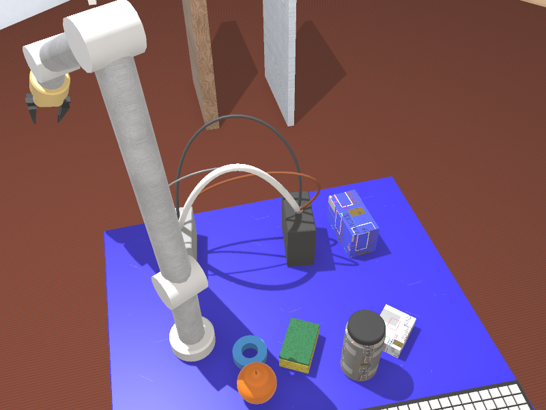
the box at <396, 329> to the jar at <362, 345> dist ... 0.156 meters
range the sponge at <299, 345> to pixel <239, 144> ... 1.842 meters
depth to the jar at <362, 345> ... 0.909 meters
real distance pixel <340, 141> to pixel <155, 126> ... 0.983 meters
